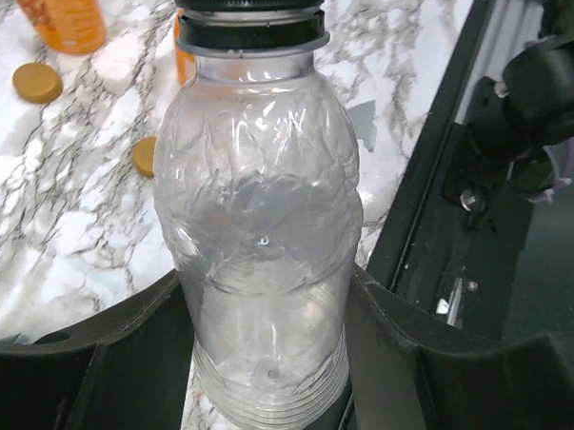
1. Depth to pixel (284, 371), please. A rough figure will do.
about 101 mm
2. Give the depth of pixel (40, 273) relative to the camera. A rough figure will do.
about 311 mm
3. How far is pixel (412, 205) from me, looking through this camera? A rough figure will do.
about 414 mm
4. Which has the larger distance to the camera, pixel (500, 17) or pixel (412, 223)?
pixel (500, 17)
5. I'm trying to tell which is farther from the camera, pixel (104, 299) or pixel (121, 328).
pixel (104, 299)
